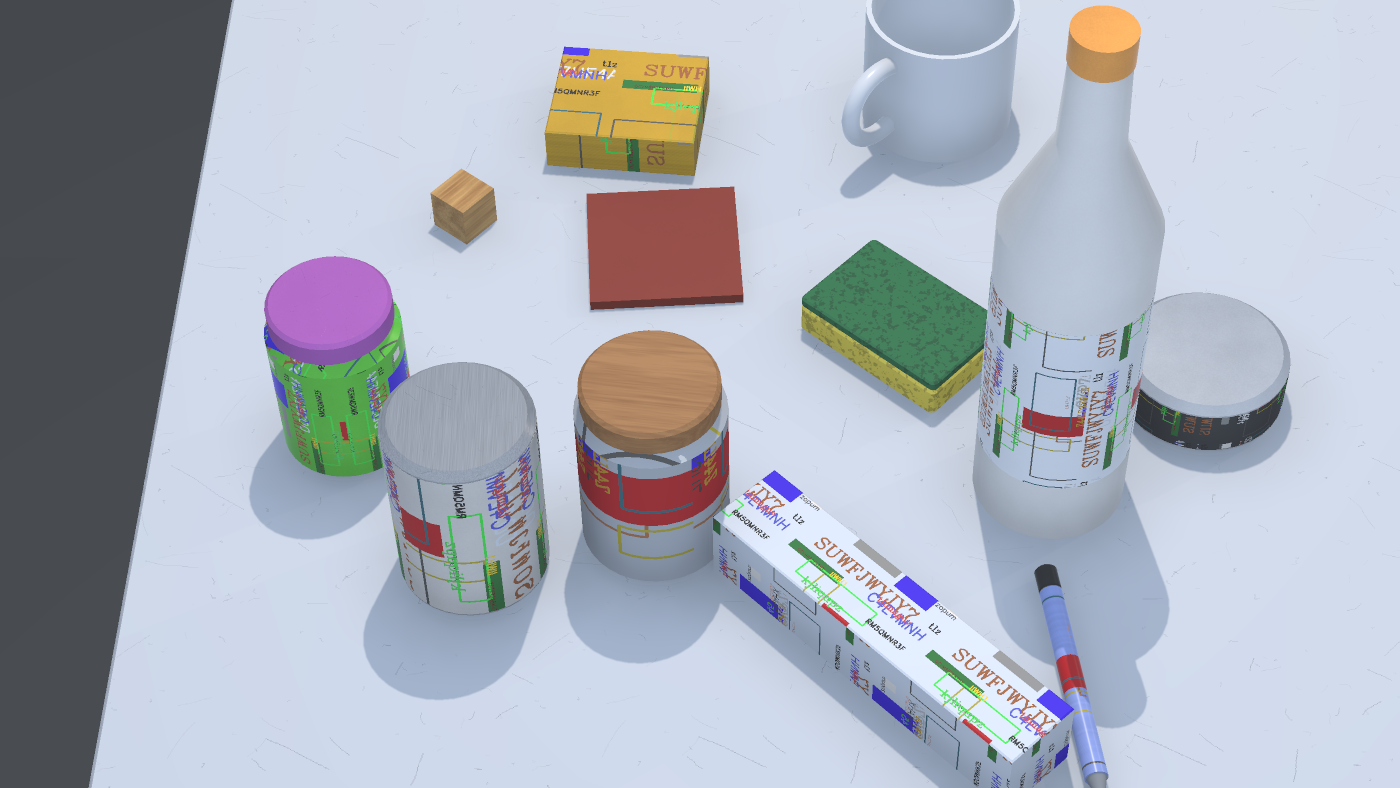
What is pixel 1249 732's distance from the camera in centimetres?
125.7

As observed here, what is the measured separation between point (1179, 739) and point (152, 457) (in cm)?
53.5

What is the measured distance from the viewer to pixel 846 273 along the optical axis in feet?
4.661

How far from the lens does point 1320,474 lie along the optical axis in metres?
1.358

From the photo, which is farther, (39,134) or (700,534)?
(39,134)

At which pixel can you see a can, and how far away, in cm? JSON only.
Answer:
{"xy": [1211, 372], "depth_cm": 135.7}

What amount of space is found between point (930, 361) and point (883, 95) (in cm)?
18.7

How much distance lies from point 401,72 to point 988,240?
1.183 ft

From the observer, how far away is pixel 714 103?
1.544 m

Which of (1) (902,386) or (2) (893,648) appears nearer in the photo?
(2) (893,648)

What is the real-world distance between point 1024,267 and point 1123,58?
0.389 ft

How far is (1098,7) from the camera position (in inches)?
44.88

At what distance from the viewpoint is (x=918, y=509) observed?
4.421 ft

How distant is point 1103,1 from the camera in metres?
1.596

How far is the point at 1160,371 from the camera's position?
4.456 ft

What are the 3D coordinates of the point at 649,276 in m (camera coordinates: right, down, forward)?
(-0.027, -0.063, 1.447)

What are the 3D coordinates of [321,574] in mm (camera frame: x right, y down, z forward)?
(-187, 89, 1327)

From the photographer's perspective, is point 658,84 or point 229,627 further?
point 658,84
